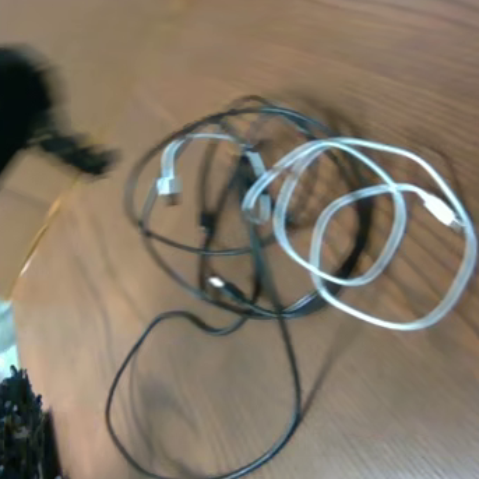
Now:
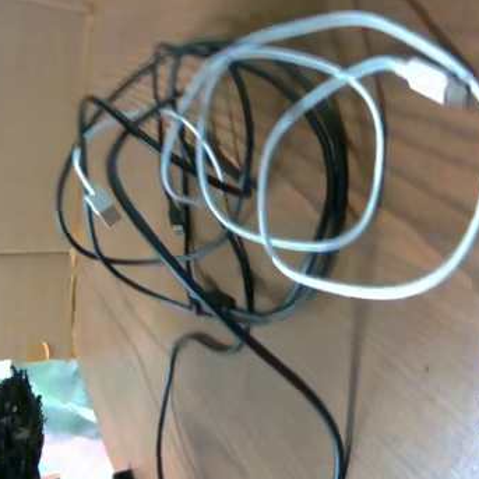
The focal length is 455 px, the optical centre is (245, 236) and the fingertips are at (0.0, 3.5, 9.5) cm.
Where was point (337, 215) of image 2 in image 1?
[349, 264]
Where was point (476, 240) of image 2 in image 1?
[445, 316]
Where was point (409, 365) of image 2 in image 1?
[368, 373]
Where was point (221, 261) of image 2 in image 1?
[233, 265]
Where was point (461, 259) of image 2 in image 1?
[433, 322]
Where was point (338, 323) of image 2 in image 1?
[324, 334]
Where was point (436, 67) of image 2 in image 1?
[451, 209]
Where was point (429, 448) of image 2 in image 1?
[364, 425]
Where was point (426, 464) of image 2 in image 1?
[359, 436]
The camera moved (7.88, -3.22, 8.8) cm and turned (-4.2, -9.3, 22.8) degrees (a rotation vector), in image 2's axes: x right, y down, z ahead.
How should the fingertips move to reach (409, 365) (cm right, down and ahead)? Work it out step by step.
Same point in image 1: (368, 373)
Lens distortion: small
Without the rotation = (368, 373) rotated by (4.2, 9.3, -22.8) degrees = (488, 270)
Shift in y = 270 − 365 = -95 px
Pixels from centre = 270 − 236 = 34 px
Depth = (focal length × move down − pixels from centre × move ahead) / shift = (455 × (-3.22) − 34 × 8.8) / (-95) = (-1465.1 − 299.2) / (-95) = -1764.3 / (-95) = 18.6 cm
Right of the camera = (x − centre x) × depth / focal length = (409 − 245) × 18.6 / 455 = 6.7 cm
Down from the camera = (y − centre y) × depth / focal length = (365 − 236) × 18.6 / 455 = 5.3 cm
Offset = (right, down, depth) − fingertips = (6.7, 5.3, 18.6) − (0.0, 3.5, 9.5) = (6.7, 1.8, 9.1) cm
Would closing now pinch that exact spot? no
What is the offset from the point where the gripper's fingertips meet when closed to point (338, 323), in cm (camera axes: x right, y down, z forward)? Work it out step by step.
Same point in image 1: (324, 334)
Lens distortion: small
Without the rotation = (324, 334) rotated by (4.2, 9.3, -22.8) degrees = (427, 250)
Shift in x = 427 − 338 = 89 px
Pixels from centre = 427 − 245 = 182 px
Depth = (focal length × move right − pixels from centre × move ahead) / shift = (455 × 7.88 − 182 × 8.8) / 89 = (3585.4 − 1601.6) / 89 = 1983.8 / 89 = 22.3 cm
Right of the camera = (x − centre x) × depth / focal length = (338 − 245) × 22.3 / 455 = 4.6 cm
Down from the camera = (y − centre y) × depth / focal length = (323 − 236) × 22.3 / 455 = 4.3 cm
Offset = (right, down, depth) − fingertips = (4.6, 4.3, 22.3) − (0.0, 3.5, 9.5) = (4.6, 0.8, 12.8) cm
Would closing now pinch that exact spot? no
